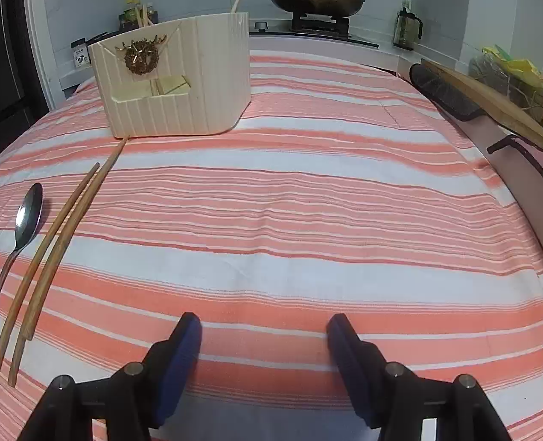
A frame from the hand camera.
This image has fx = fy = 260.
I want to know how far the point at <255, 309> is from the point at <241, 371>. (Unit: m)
About 0.032 metres.
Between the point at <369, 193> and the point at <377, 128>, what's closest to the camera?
The point at <369, 193>.
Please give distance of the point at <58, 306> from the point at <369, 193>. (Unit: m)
About 0.230 metres.
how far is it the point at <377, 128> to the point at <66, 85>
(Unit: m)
About 0.934 metres.
